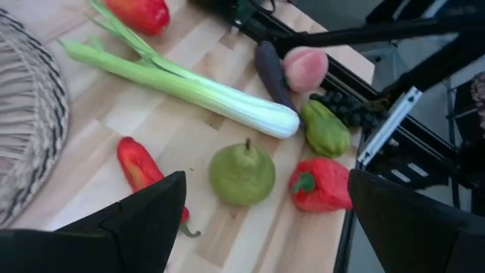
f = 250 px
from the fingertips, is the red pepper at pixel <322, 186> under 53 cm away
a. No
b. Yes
b.
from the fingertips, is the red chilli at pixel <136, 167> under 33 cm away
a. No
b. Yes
b.
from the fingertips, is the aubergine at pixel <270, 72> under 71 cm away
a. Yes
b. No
a.
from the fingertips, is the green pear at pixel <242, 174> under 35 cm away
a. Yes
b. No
a.
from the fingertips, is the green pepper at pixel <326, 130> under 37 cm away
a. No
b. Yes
b.
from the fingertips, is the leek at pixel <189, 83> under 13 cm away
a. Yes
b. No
b.
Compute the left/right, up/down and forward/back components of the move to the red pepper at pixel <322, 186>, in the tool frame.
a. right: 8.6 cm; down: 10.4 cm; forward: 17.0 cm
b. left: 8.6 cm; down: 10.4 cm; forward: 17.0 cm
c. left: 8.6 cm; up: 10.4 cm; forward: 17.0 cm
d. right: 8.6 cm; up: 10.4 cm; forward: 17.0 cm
a.
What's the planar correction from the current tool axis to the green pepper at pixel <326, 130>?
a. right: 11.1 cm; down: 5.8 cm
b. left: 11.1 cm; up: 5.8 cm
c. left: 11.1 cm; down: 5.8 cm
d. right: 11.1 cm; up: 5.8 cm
a.
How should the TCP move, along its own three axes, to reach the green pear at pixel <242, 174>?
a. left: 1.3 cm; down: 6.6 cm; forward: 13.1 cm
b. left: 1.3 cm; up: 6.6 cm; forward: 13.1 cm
a.
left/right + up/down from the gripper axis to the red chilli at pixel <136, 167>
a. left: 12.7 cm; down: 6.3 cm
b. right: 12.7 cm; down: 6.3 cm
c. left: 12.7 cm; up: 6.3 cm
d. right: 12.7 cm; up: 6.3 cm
a.
